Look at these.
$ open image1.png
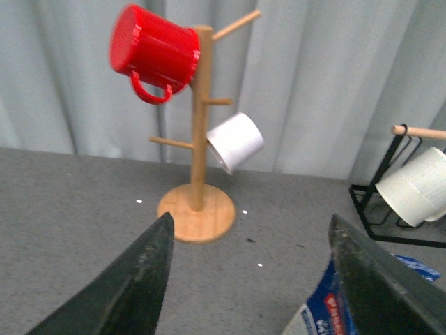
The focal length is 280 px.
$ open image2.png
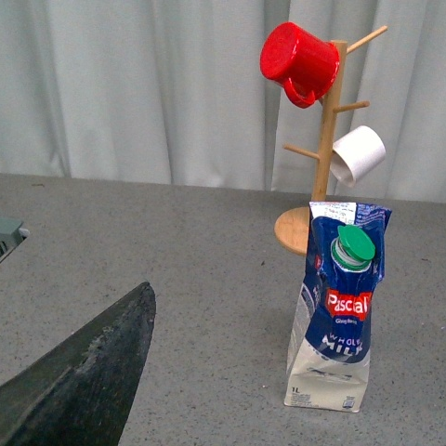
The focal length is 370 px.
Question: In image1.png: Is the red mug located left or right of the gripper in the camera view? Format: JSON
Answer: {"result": "left"}

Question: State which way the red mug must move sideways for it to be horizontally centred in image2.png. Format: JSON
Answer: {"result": "left"}

